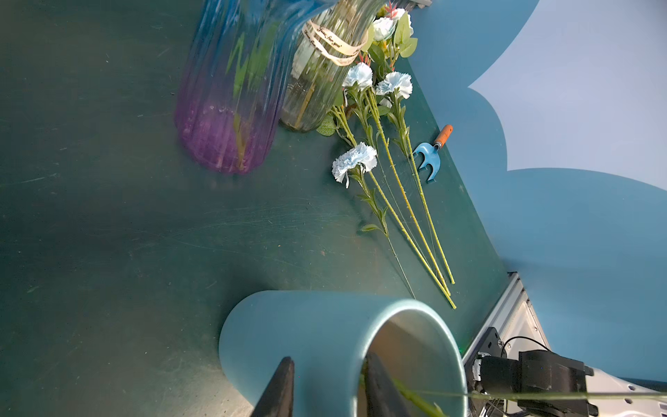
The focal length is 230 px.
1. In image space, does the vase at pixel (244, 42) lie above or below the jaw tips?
above
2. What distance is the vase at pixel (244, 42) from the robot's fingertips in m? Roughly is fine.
~0.19 m
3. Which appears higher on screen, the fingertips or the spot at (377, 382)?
the fingertips
